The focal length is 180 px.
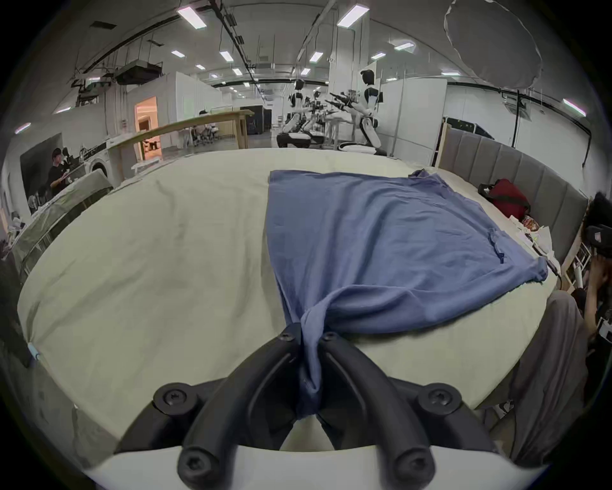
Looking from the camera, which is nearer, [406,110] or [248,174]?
[248,174]

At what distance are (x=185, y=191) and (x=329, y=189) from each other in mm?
346

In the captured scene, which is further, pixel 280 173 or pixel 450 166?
pixel 450 166

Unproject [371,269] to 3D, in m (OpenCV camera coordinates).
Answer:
(0.071, 0.026, 0.190)

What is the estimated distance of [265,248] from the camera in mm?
212

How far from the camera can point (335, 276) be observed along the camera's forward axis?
0.18 metres

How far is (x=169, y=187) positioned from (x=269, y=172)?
29.8cm

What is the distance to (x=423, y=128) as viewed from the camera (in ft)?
6.97

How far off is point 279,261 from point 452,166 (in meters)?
1.42

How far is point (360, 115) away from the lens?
2.02 m

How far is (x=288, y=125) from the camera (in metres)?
3.19

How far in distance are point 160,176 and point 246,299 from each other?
2.372ft

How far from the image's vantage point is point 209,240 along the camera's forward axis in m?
0.22

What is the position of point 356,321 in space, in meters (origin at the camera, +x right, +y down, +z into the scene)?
(0.038, 0.057, 0.124)

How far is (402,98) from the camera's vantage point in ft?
7.52

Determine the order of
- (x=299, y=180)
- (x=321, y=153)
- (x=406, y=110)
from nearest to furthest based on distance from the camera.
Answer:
(x=299, y=180) < (x=321, y=153) < (x=406, y=110)

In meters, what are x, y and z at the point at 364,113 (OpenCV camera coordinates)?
(0.768, -1.741, 1.891)

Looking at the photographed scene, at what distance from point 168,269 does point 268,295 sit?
12.9 cm

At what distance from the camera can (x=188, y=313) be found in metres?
0.14

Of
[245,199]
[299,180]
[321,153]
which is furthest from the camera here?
[321,153]

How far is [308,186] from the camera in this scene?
1.219 feet

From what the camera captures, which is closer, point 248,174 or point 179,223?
point 179,223

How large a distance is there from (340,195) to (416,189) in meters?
0.30
